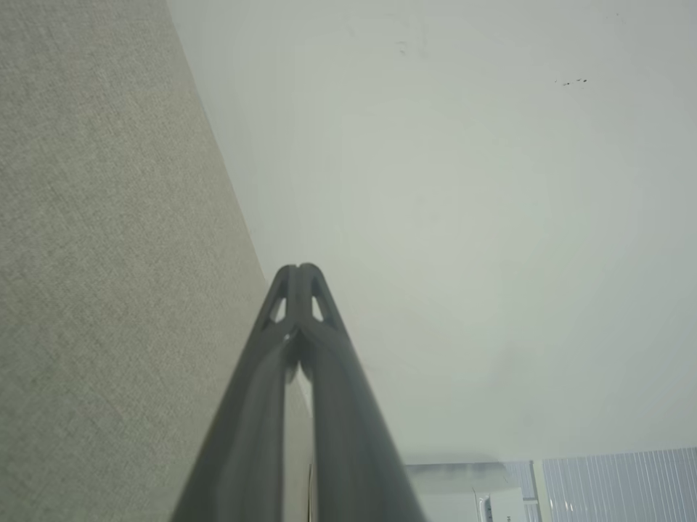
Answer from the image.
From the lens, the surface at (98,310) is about 18 cm away.
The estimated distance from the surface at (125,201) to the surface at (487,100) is 55 cm.
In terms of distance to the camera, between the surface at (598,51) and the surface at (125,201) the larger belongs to the surface at (598,51).
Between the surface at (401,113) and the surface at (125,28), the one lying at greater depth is the surface at (401,113).
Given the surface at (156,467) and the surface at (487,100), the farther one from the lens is the surface at (487,100).
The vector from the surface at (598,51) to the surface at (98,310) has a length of 68 cm.
